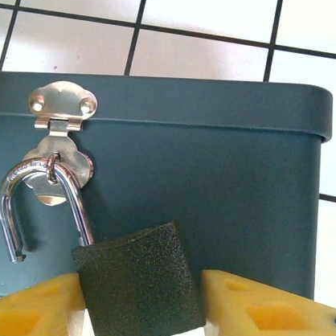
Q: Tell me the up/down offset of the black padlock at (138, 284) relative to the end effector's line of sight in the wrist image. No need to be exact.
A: Go 1 centimetre up.
